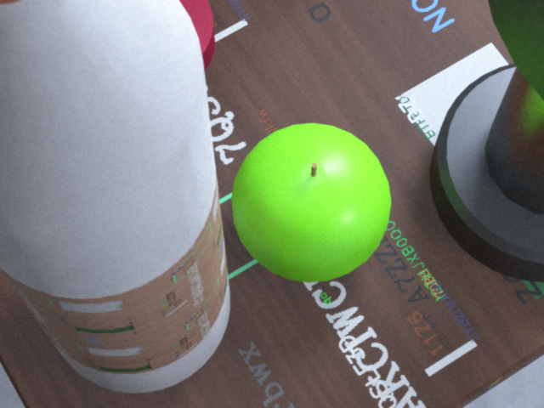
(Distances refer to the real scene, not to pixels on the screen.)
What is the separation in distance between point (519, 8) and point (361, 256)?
0.506ft

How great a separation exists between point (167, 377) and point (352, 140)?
5.38 inches

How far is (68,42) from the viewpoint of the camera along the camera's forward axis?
0.274 m

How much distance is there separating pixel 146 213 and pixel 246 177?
0.176 m

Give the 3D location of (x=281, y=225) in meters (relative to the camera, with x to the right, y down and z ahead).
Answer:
(0.004, 0.010, 0.488)

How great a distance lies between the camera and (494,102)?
1.768 feet

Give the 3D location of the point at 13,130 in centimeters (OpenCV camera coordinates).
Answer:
(-6.7, -1.9, 28.6)

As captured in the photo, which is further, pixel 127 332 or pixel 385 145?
pixel 385 145

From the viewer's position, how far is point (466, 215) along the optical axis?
1.705 ft

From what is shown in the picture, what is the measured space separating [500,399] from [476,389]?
74.9 cm

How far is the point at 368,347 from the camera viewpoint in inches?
20.88

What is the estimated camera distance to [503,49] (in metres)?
0.589

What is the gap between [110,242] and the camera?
13.14 inches

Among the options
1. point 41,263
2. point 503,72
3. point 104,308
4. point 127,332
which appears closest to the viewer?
point 41,263

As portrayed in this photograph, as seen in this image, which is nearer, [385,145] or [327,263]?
[327,263]

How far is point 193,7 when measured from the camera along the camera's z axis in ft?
1.892

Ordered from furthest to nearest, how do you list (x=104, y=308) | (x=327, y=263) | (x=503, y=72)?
1. (x=503, y=72)
2. (x=327, y=263)
3. (x=104, y=308)

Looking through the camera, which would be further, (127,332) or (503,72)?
(503,72)

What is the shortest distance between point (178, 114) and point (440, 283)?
26.3 cm

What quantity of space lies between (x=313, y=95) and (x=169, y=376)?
0.168 m

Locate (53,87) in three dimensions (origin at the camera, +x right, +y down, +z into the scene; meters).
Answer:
(-0.055, -0.029, 0.280)

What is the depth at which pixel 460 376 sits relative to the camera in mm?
525

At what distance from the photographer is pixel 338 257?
0.495 meters
